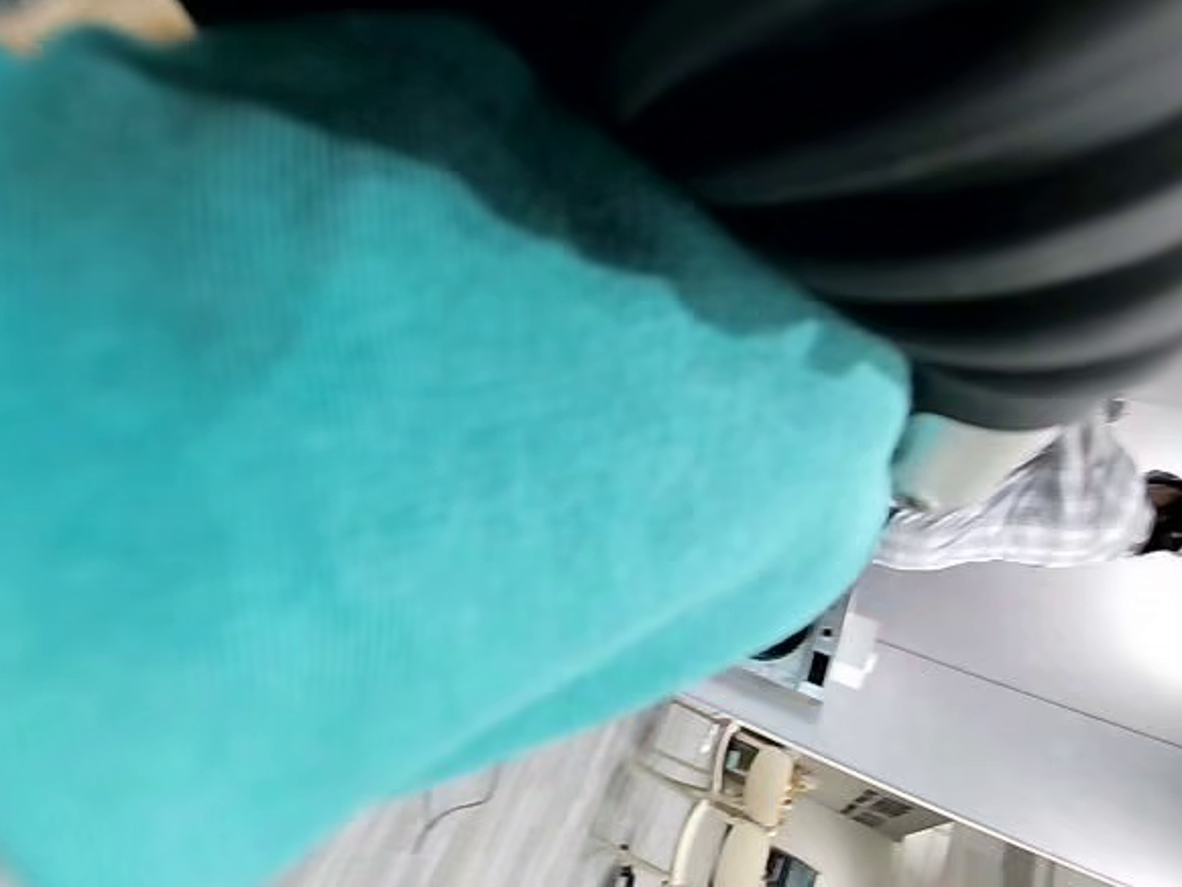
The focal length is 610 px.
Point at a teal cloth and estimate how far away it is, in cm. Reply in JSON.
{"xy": [367, 440], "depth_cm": 6.7}
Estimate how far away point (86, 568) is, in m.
0.062
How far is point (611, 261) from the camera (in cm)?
7.0
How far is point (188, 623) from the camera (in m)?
0.066
